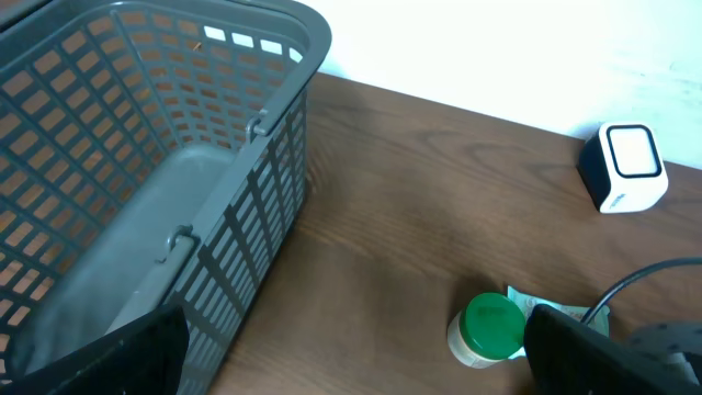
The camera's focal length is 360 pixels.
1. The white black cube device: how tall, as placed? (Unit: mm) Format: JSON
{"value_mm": 89}
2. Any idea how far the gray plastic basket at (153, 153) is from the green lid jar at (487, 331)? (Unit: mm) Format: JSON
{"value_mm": 501}
